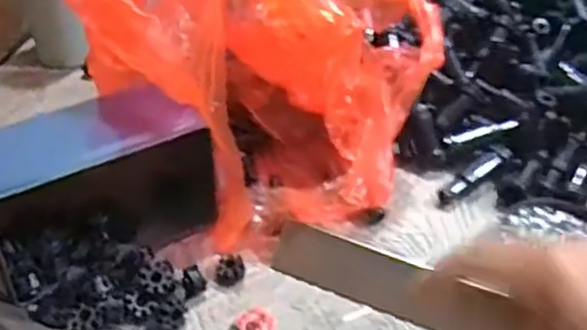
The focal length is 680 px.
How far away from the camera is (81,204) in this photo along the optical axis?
0.489m

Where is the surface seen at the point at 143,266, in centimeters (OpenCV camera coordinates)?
(-9.5, 6.4, 42.9)

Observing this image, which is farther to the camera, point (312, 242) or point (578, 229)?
point (578, 229)

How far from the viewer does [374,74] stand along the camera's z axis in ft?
1.649

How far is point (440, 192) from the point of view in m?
0.521

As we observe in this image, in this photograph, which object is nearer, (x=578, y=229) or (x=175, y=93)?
(x=175, y=93)

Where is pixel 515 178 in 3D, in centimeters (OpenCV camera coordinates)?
(16.4, 0.9, 51.4)

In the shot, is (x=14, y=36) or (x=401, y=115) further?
(x=14, y=36)

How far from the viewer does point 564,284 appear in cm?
26.3

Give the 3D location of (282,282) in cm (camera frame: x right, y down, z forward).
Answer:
(-0.8, 7.8, 45.4)

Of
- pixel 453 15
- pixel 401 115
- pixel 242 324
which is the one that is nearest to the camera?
pixel 242 324

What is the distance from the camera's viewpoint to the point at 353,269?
0.438 metres

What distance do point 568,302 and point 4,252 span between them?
318 millimetres

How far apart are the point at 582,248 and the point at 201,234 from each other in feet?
0.916

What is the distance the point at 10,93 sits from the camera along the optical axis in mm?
605

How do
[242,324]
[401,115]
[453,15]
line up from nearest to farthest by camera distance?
[242,324]
[401,115]
[453,15]

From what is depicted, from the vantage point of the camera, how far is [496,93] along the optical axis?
0.565 meters

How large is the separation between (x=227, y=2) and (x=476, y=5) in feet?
0.838

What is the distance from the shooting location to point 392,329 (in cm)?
43.0

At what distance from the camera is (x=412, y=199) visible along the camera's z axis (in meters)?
0.514

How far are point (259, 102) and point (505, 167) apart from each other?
0.196 metres

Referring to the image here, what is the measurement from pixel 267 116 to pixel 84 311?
0.210 m

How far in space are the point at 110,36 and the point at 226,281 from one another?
17.6cm
